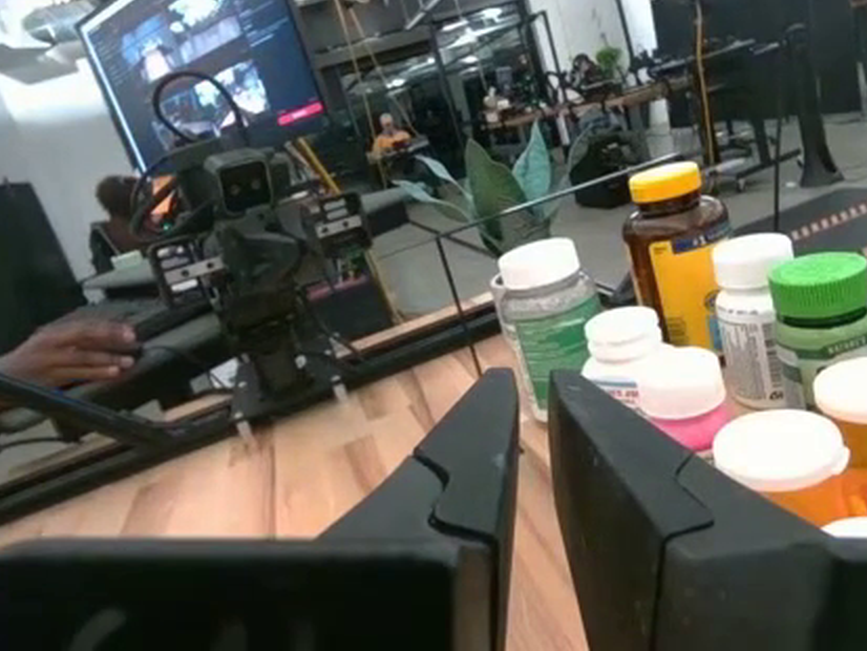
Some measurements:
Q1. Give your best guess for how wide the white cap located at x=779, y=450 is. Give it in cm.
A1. approximately 4.3 centimetres

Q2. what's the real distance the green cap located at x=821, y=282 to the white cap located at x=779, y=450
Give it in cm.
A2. approximately 10.2 centimetres

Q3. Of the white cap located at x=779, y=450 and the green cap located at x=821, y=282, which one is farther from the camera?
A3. the green cap

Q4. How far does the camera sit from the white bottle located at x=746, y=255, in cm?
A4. approximately 37.9 centimetres

